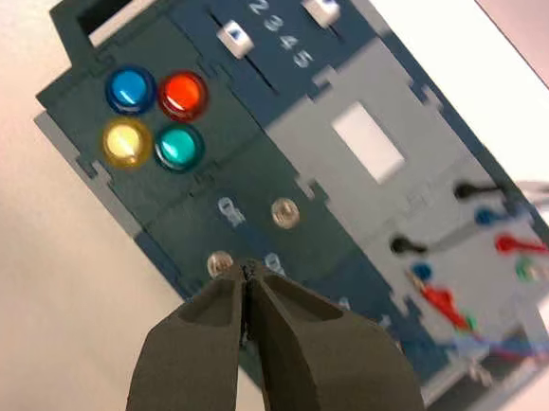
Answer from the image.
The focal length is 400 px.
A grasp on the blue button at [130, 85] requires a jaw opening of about 1.2 inches.
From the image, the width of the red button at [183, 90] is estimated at 1.2 inches.
